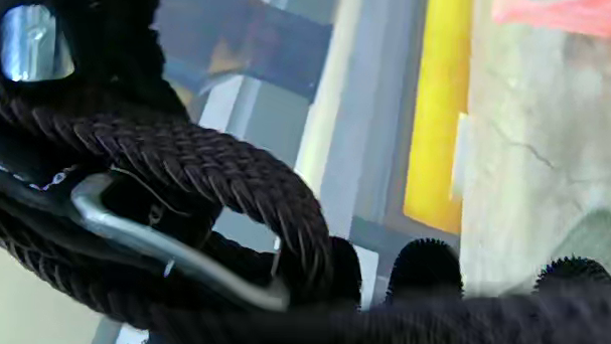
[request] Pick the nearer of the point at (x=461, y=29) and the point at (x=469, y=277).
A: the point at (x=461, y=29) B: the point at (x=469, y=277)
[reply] B
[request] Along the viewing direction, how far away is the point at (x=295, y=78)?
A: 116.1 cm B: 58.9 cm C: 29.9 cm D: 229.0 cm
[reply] B
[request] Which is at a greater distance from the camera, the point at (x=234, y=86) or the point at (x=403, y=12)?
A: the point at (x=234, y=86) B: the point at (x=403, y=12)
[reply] B
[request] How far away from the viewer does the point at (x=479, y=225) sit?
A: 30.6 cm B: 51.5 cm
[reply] B
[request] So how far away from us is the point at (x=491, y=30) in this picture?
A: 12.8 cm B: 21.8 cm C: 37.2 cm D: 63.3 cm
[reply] D
